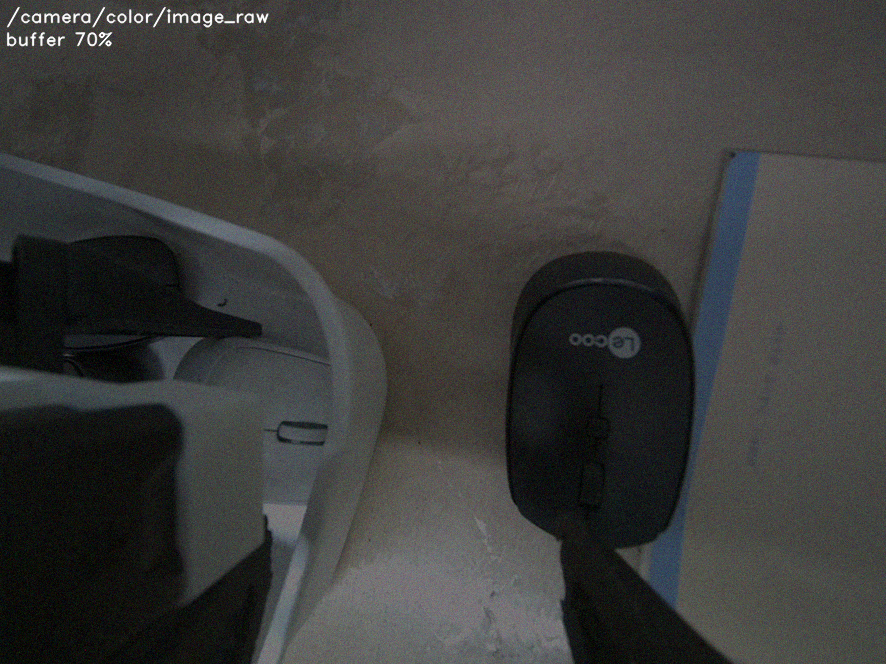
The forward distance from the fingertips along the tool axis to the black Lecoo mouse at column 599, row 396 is 38 millimetres.
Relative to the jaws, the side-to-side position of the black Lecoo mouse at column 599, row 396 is 59 millimetres to the right.
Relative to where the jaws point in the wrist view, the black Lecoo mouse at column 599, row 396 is 15 millimetres up.
